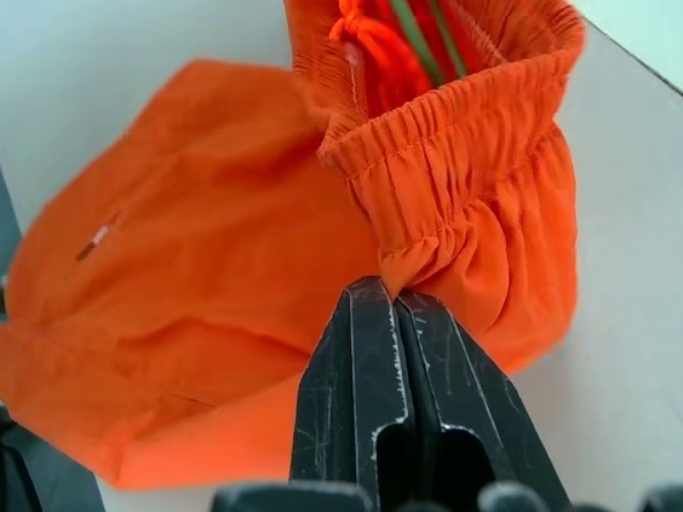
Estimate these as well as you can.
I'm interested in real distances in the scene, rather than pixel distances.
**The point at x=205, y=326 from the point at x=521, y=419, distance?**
0.168 m.

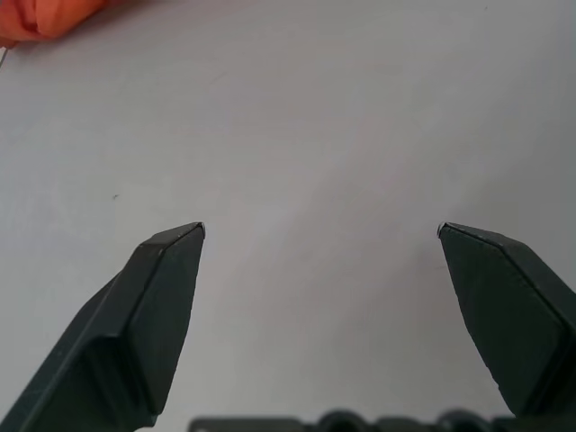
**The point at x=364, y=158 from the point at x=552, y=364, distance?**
0.100 m.

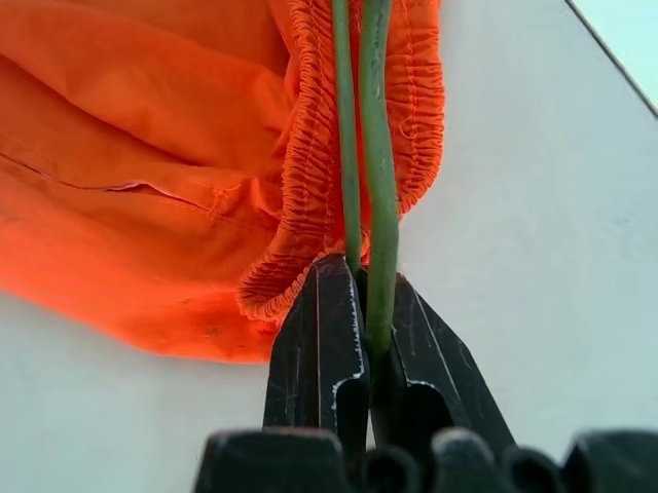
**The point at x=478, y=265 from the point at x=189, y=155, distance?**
0.129 m.

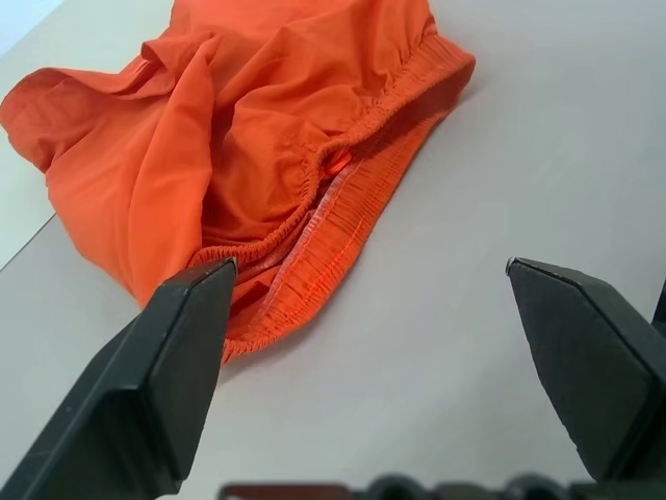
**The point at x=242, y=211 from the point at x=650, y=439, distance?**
0.209 m.

